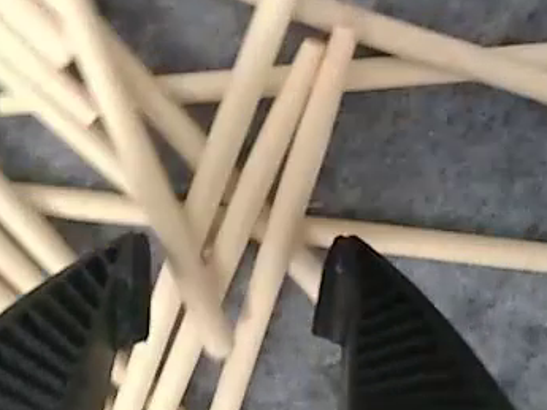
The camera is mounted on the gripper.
Which one's further back, pixel (466,159) or pixel (335,309)?
pixel (466,159)

distance from pixel (413,2) to pixel (335,309)?
roughly 5.5 cm

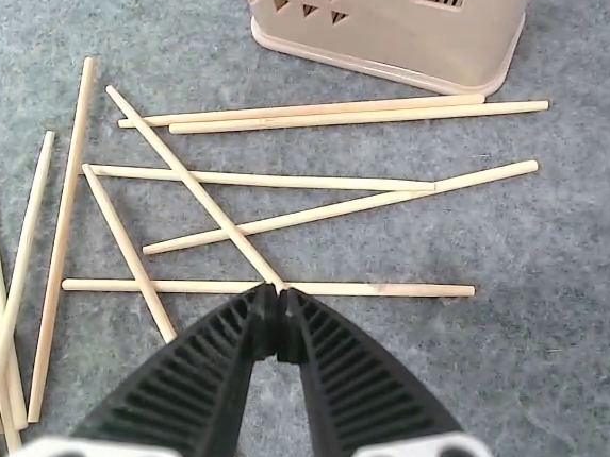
Which one's further back, pixel (390,347) or pixel (111,420)?
pixel (390,347)

distance from pixel (219,49) to pixel (390,347)?
roughly 19.2 cm

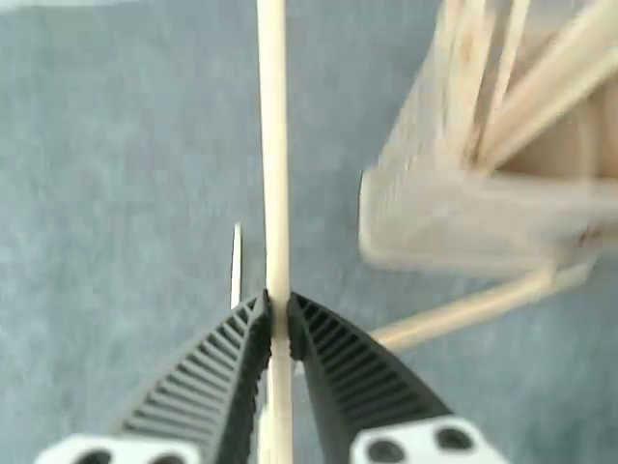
Which one's further back, pixel (424,325) or pixel (418,235)?
pixel (424,325)

distance from pixel (44,300) to pixel (572,344)?
roughly 36.5 cm

